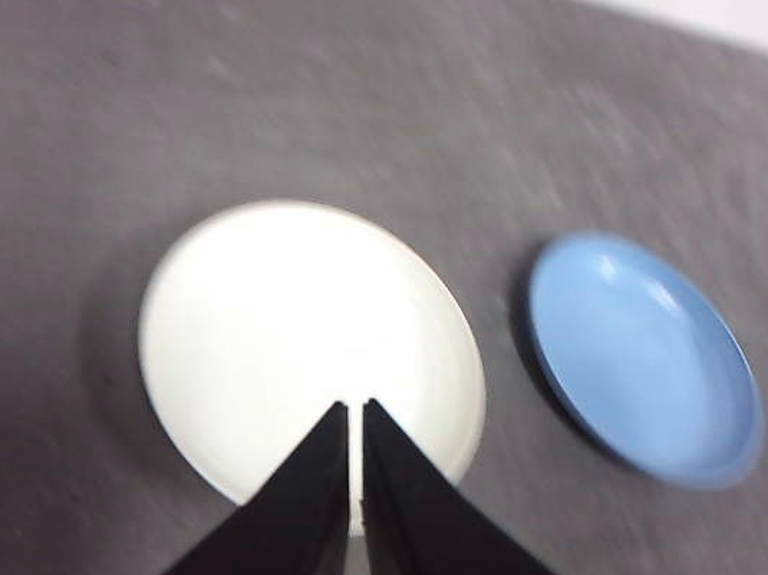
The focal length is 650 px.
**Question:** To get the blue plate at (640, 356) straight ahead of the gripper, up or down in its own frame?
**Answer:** down

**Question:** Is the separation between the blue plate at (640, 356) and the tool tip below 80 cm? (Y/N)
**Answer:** Y

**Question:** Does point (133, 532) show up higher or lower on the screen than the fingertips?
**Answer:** lower

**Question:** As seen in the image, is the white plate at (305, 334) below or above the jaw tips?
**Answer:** above

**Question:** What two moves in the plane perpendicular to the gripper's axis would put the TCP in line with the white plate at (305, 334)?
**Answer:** left 3.2 cm; down 10.7 cm

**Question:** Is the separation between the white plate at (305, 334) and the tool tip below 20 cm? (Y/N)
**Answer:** N

